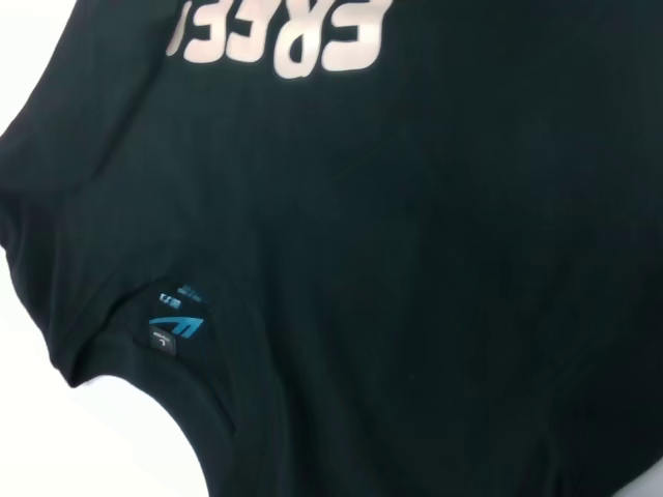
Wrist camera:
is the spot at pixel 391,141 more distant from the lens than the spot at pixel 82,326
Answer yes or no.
No.
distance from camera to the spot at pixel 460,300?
Estimated at 23.7 cm.
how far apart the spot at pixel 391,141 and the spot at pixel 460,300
approx 7.8 cm
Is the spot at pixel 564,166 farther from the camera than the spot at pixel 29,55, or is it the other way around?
The spot at pixel 29,55 is more distant.
